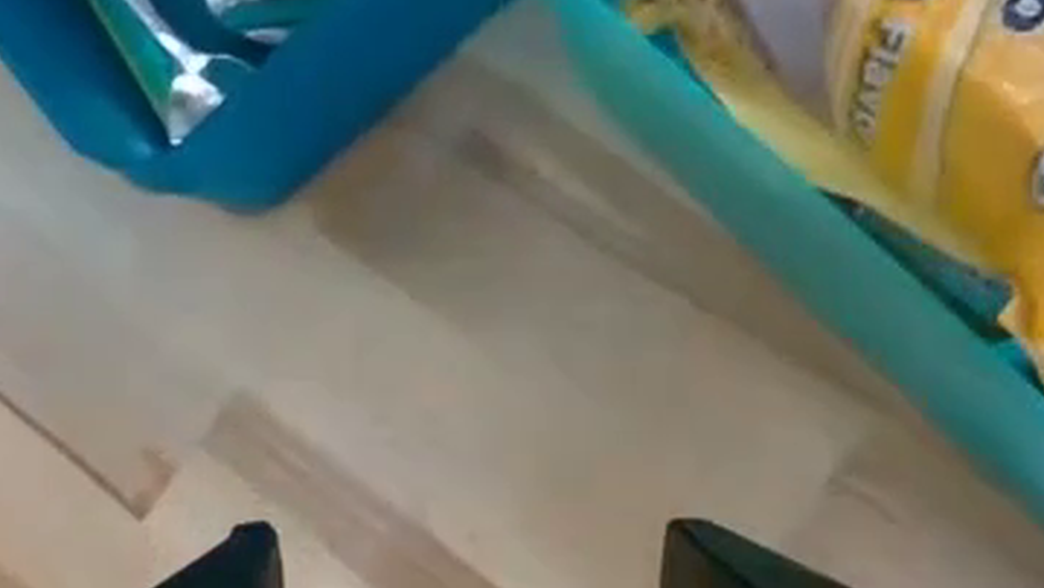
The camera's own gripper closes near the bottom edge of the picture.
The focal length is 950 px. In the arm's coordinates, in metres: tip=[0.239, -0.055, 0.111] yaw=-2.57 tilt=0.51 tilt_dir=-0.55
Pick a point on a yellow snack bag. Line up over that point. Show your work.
Yellow snack bag: pixel (1033, 65)
Spot straight below the gripper: (569, 539)
Gap right in the image ≈ 0.073 m
Gap up in the image ≈ 0.072 m
Image right, in the arm's axes = (cos(yaw), sin(yaw)) = (cos(-2.57), sin(-2.57)) = (-0.841, -0.541)
Image up, in the arm's axes = (-sin(yaw), cos(yaw)) = (0.541, -0.841)
Move = gap right × image right + gap up × image up = 0.073 × (-0.841, -0.541) + 0.072 × (0.541, -0.841) = (-0.022, -0.100) m
Goal = tip + move = (0.239, -0.055) + (-0.022, -0.100) = (0.217, -0.155) m
Length of the move = √((-0.022)² + (-0.100)²) = 0.102 m
Lined up to begin with (within 0.02 m)? 0.102 ≥ 0.02, so no
